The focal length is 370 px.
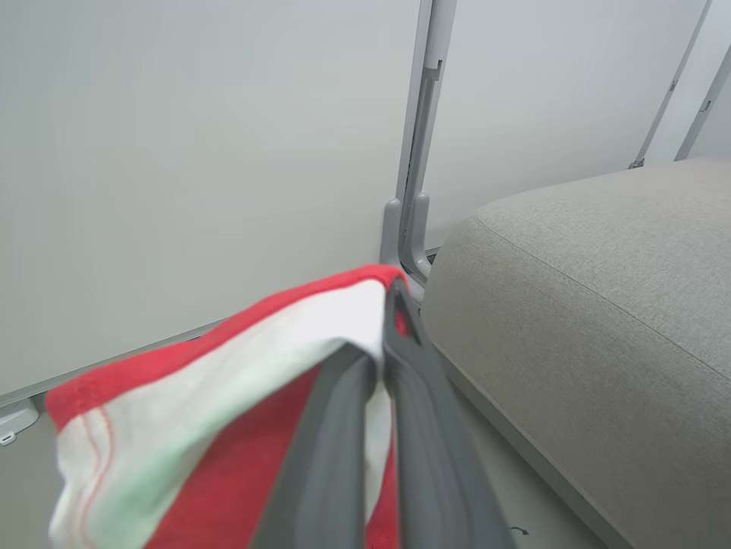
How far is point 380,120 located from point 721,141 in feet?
3.59

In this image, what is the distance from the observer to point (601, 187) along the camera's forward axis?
23.09 inches

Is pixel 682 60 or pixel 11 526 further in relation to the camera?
pixel 682 60

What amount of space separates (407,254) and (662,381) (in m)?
0.61

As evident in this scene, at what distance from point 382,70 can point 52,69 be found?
0.44 metres

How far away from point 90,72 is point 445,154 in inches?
24.02

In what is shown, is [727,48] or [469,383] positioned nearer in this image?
[469,383]

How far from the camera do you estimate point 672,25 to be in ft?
3.22

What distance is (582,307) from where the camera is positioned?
1.282 feet

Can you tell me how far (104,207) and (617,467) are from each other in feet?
2.23

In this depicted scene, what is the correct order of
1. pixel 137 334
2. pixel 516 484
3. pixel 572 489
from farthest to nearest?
pixel 137 334 > pixel 516 484 > pixel 572 489

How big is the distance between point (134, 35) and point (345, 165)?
34.3 cm

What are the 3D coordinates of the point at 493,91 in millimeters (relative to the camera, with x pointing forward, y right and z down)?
(758, 271, -390)

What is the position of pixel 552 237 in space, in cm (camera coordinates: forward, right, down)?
(45.6, 23.8, -4.7)

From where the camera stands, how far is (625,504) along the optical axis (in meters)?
0.37

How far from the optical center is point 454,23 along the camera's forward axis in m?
0.62

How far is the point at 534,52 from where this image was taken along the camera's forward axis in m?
0.76

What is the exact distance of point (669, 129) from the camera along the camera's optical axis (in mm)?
1140

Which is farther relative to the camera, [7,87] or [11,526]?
[11,526]

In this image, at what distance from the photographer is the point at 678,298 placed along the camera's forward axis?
13.93 inches

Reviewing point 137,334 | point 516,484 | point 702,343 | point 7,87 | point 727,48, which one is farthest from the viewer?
point 727,48

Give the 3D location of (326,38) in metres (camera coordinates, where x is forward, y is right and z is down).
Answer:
(0.529, -0.056, -0.342)

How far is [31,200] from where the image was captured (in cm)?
44.7
